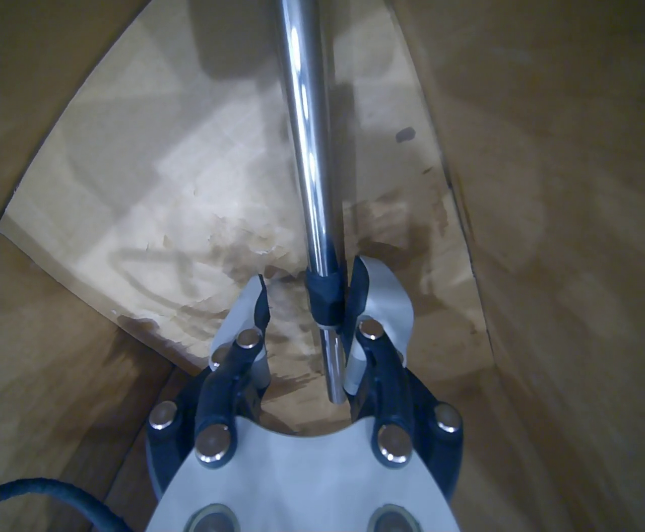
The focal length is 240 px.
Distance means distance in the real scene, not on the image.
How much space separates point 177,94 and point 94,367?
0.15 m

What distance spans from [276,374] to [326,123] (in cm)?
16.7

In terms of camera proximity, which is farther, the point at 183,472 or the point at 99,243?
the point at 99,243

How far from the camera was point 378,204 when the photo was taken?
0.12 metres

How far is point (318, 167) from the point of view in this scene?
0.09 metres

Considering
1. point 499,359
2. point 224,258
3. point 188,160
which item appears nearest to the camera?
point 188,160

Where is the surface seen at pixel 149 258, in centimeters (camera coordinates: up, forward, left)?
(0.6, 13.1, 9.0)

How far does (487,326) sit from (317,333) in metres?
0.11

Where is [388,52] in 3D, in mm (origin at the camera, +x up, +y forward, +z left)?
(80, 83, -27)

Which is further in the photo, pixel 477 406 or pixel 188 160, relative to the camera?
pixel 477 406

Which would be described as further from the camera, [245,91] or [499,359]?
[499,359]

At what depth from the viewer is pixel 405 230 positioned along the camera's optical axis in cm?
12.2

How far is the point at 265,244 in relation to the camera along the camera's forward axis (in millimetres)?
129

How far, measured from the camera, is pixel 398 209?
11.6cm

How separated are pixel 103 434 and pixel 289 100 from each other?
0.18 m

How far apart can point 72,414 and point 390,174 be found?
191 millimetres

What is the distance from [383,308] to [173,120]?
114mm

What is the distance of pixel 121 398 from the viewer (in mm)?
138

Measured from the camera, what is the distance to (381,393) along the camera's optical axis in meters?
0.07

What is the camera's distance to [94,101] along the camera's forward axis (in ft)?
0.31

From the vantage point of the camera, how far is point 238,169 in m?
0.11

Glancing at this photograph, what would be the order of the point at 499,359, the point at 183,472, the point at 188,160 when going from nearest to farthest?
the point at 183,472
the point at 188,160
the point at 499,359

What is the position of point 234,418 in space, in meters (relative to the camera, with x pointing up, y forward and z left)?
(-0.038, 0.063, 0.021)
